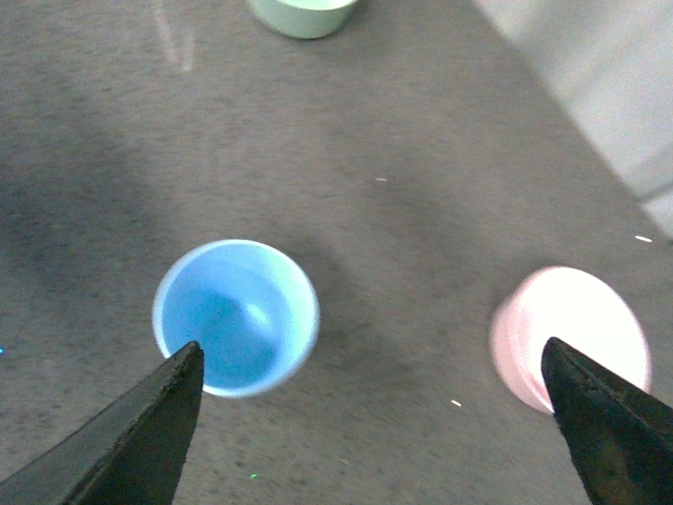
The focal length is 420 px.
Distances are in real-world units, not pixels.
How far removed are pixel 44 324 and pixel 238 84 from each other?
0.790 feet

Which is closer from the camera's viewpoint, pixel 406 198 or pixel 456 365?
pixel 456 365

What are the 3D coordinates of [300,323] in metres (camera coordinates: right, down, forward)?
(-0.020, 0.037, 0.235)

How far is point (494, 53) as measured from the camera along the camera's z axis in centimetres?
47.7

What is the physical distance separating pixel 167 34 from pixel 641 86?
0.462 meters

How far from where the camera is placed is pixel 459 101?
1.423ft

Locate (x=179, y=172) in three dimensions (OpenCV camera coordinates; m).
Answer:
(-0.122, -0.066, 0.323)

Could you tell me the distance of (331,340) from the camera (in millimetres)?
310

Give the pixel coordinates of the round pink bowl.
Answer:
(573, 337)

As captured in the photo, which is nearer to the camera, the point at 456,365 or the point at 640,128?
the point at 456,365

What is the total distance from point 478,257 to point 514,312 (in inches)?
2.76

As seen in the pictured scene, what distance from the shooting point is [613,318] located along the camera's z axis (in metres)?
0.346

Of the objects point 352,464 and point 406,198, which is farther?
point 406,198

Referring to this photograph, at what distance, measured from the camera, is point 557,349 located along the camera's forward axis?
9.5cm

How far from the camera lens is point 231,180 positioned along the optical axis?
33.2 centimetres

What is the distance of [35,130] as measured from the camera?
303 millimetres

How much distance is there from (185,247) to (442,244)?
8.32 inches

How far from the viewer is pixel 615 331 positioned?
345mm
